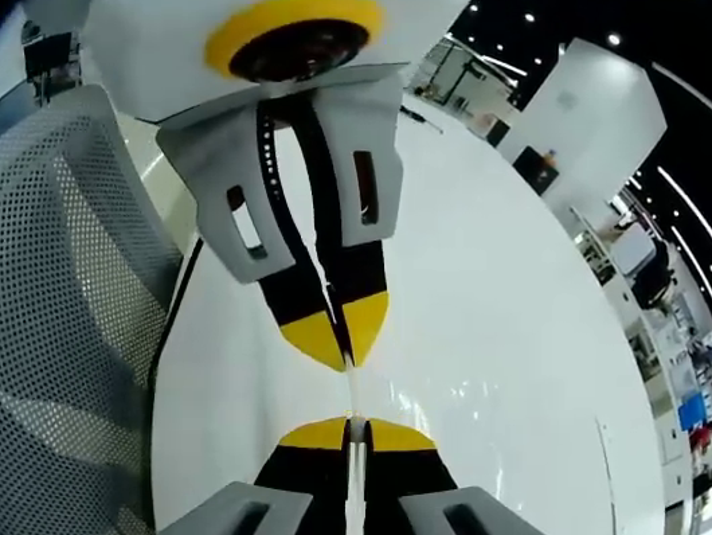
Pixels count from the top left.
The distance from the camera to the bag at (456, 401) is 23.0 centimetres.
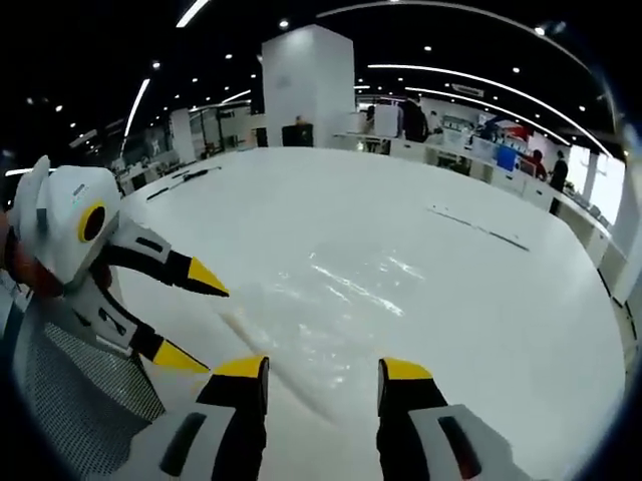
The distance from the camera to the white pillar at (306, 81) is 183.5 centimetres.
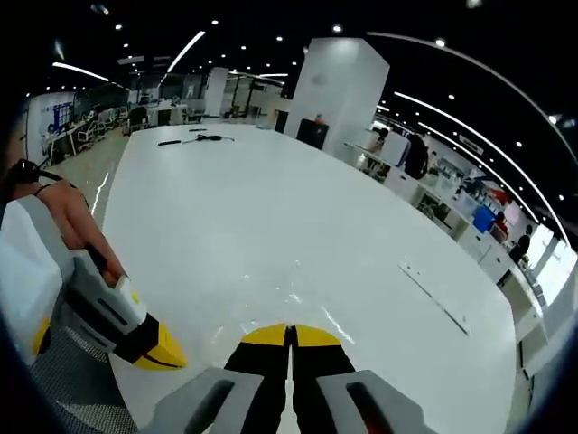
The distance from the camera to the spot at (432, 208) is 329.2 centimetres.
